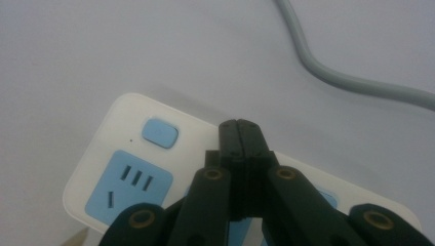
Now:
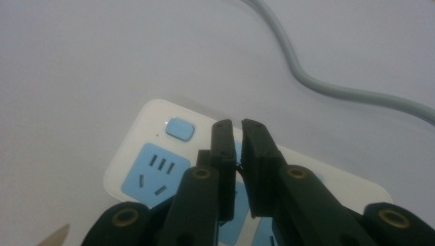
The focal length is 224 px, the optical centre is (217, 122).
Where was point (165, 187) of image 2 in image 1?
hidden
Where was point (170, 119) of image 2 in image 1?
[148, 119]
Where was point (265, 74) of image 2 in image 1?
[266, 60]
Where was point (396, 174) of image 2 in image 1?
[418, 184]
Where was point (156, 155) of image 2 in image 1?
[129, 166]
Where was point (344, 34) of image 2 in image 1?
[362, 11]
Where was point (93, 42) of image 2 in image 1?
[55, 17]
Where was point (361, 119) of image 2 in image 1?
[379, 117]
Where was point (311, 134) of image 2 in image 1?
[319, 135]
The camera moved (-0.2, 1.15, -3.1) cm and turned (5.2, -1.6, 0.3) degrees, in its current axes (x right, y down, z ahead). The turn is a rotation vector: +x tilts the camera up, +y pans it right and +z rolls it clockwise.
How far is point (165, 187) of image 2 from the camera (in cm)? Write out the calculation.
Match in image 1: hidden, so can't triangulate
Estimated depth ≈ 13.5 cm
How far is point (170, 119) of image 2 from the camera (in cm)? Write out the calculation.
Match in image 1: (148, 119)
Lens distortion: small
Without the rotation = (148, 119) rotated by (-5.2, 1.6, -0.3) degrees = (155, 140)
Shift in y = 140 − 119 = 21 px
Pixels from centre = 140 − 122 = 18 px
Depth = (focal length × move down − pixels from centre × move ahead) / shift = (224 × 1.15 − 18 × (-3.1)) / 21 = (257.6 − (-55.8)) / 21 = 313.4 / 21 = 14.9 cm
